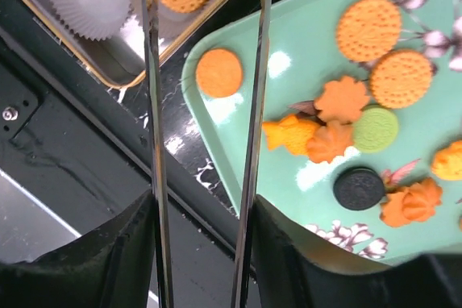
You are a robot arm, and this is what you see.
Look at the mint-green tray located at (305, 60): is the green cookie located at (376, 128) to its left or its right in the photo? right
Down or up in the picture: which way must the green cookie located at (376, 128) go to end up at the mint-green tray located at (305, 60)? up
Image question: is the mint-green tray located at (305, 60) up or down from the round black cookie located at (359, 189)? up
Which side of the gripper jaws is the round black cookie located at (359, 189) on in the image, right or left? right
